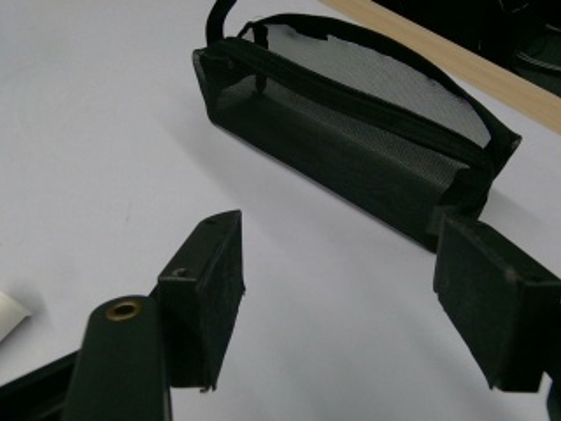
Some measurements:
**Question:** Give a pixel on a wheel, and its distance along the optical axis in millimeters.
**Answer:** I can't find the wheel in this picture.

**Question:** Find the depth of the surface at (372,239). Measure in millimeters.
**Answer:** about 230 millimeters

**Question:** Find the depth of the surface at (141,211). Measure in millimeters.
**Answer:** about 243 millimeters

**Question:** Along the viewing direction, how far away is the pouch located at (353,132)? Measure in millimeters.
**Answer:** about 251 millimeters

